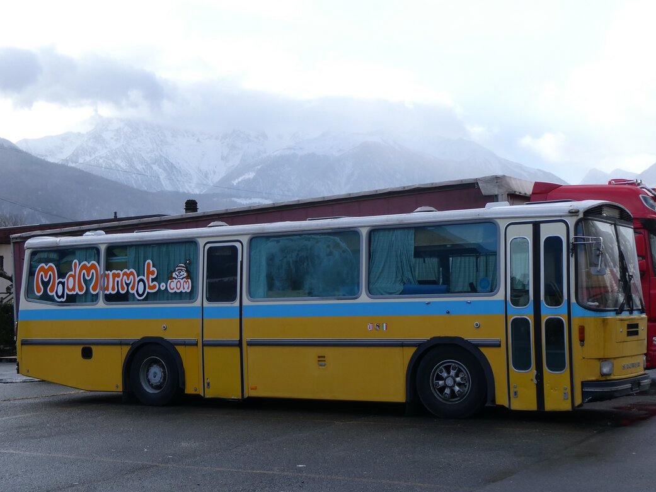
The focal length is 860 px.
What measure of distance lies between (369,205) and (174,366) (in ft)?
20.0

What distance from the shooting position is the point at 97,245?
14414 mm

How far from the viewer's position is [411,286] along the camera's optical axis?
451 inches

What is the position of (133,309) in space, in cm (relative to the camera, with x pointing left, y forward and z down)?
(313, 1386, 102)

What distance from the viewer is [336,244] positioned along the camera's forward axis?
1216 cm

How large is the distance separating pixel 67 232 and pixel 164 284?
11988 mm

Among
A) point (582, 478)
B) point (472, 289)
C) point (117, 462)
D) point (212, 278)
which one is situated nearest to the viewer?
point (582, 478)

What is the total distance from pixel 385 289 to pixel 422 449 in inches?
119

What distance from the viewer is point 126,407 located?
45.4ft

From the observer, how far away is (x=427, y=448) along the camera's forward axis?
9091 millimetres

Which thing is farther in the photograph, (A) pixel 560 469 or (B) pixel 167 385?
(B) pixel 167 385

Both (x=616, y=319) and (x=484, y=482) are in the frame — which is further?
(x=616, y=319)

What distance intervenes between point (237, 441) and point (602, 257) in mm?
4966

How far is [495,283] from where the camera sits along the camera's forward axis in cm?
1075

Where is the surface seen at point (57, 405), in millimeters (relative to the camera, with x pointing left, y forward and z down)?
(4621, 14738, 2720)

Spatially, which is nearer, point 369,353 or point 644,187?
point 369,353

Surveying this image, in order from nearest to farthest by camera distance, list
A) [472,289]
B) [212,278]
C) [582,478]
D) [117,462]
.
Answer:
[582,478]
[117,462]
[472,289]
[212,278]

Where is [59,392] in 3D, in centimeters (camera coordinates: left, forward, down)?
(534, 1719, 292)

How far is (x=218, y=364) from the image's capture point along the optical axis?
12988mm

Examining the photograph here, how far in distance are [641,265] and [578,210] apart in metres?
3.88

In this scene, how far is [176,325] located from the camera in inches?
529

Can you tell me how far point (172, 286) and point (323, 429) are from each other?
157 inches

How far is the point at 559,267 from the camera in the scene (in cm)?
1035
